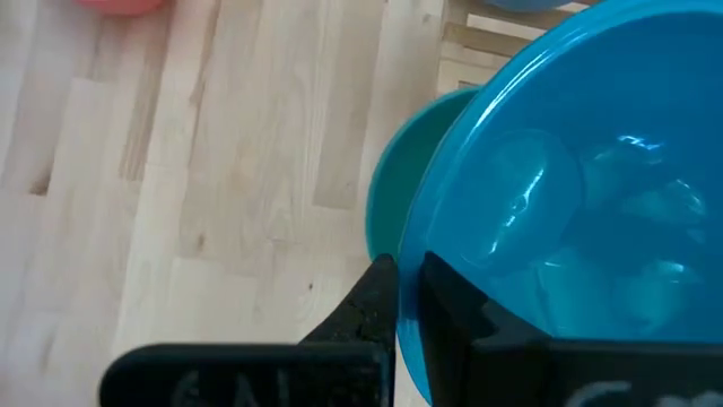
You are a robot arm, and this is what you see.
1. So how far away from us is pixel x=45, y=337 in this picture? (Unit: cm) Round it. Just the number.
38
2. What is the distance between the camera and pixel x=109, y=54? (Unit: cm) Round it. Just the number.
40
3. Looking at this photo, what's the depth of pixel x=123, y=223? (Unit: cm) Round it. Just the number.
39
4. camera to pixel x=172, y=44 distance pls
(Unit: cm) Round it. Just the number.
41
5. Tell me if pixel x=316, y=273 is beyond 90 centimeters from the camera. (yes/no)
no
